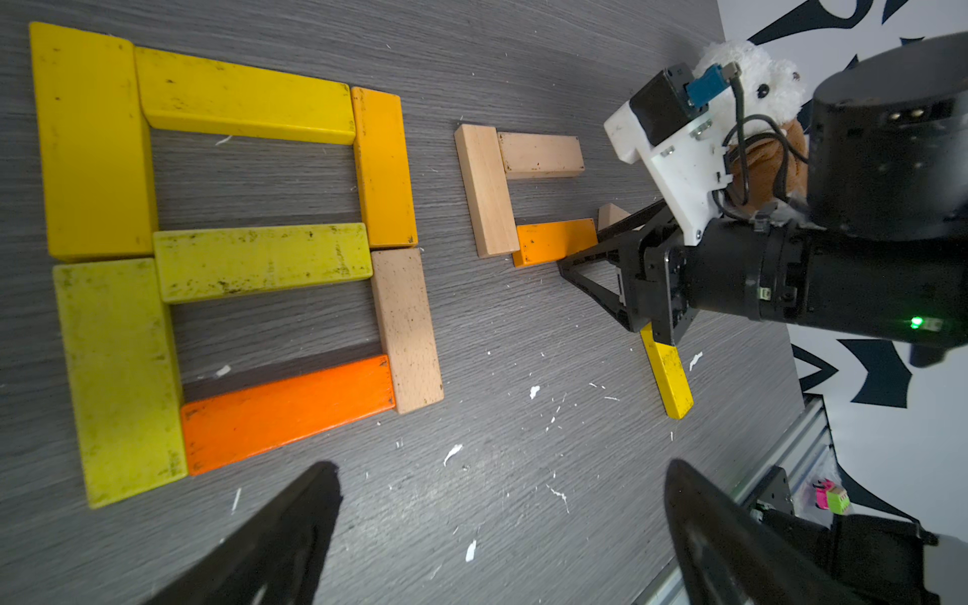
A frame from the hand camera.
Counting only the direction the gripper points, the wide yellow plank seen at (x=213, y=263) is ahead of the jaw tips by 8.3 centimetres.
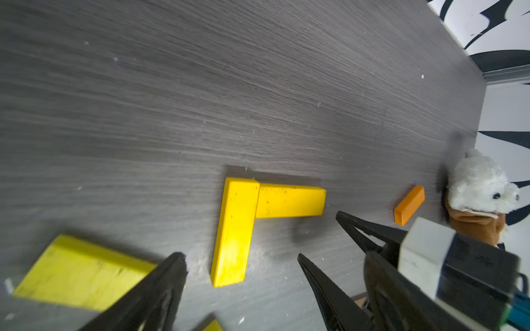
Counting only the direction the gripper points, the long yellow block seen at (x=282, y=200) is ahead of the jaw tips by 8.8 centimetres.
